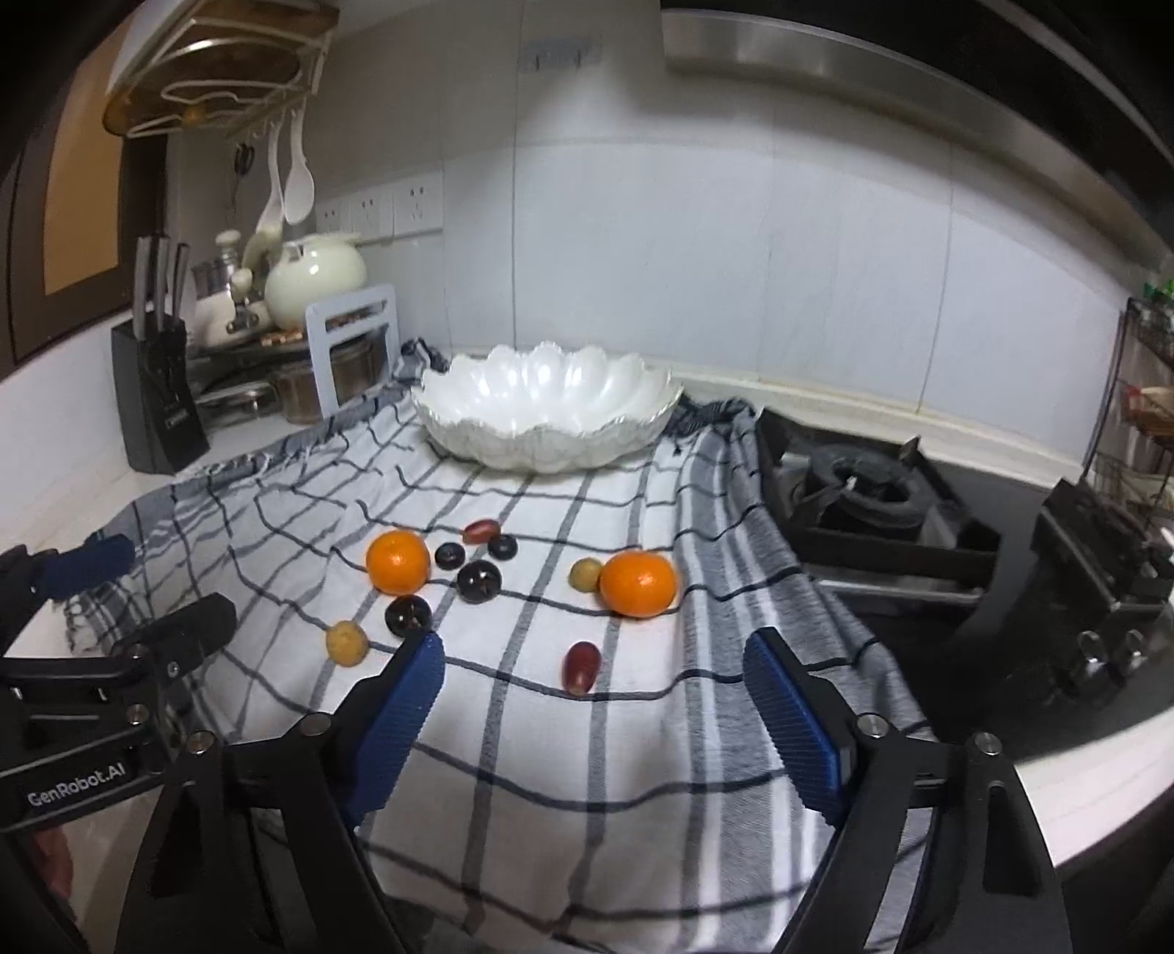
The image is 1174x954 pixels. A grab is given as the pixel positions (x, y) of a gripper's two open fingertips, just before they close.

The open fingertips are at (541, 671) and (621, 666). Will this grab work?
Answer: Yes

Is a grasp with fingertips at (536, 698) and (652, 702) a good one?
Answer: No

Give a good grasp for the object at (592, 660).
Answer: [[544, 673], [619, 672]]

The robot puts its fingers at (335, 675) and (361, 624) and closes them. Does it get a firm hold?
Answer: Yes

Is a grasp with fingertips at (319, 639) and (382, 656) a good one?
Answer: Yes

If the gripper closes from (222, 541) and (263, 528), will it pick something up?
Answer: No

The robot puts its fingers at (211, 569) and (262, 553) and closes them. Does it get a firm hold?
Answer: Yes

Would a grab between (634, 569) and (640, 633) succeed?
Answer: Yes

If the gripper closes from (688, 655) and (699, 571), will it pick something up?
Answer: No

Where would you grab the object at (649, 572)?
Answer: [[583, 570], [689, 634]]

